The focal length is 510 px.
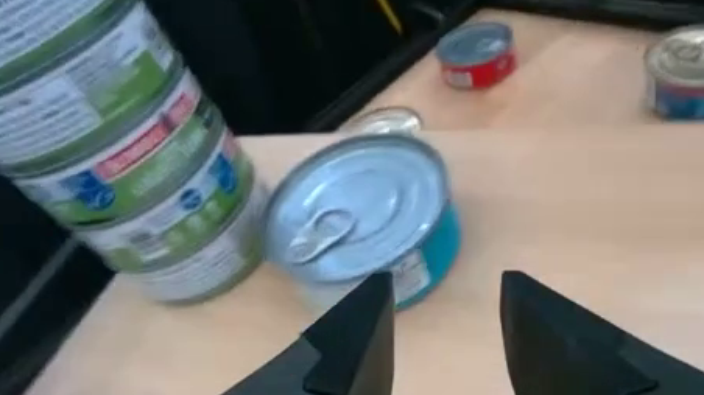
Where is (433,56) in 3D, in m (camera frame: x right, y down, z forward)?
(0.102, -0.175, 0.625)

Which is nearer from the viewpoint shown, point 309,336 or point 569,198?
point 309,336

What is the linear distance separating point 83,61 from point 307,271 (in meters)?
0.105

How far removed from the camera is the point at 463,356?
184 millimetres

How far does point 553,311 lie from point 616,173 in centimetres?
16.1

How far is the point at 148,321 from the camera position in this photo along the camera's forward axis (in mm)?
260

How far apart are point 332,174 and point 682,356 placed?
15.3 cm

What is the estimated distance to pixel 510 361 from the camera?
9.4cm

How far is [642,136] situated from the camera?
223mm

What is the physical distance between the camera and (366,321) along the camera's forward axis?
80 millimetres

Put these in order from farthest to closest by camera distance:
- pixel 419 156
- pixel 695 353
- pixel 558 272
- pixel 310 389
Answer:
1. pixel 419 156
2. pixel 558 272
3. pixel 695 353
4. pixel 310 389

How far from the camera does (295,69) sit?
172.5 cm

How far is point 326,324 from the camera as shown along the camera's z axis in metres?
0.079

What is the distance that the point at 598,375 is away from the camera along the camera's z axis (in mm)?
60

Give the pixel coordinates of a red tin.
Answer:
(478, 50)

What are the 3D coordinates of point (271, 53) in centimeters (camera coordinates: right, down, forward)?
(-24.8, -45.0, 161.7)

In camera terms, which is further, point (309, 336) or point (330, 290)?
point (330, 290)

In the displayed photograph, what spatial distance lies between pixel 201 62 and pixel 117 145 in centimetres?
124.8

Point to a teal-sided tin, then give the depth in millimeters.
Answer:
(360,221), 208 millimeters
